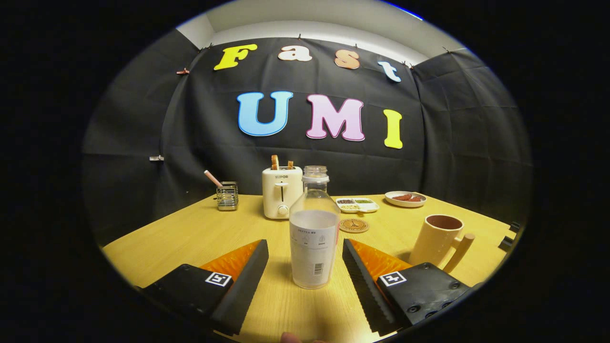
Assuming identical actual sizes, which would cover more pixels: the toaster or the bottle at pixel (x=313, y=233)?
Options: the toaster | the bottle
the bottle

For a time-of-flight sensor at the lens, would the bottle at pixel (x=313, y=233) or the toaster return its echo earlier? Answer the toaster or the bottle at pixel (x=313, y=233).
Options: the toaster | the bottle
the bottle

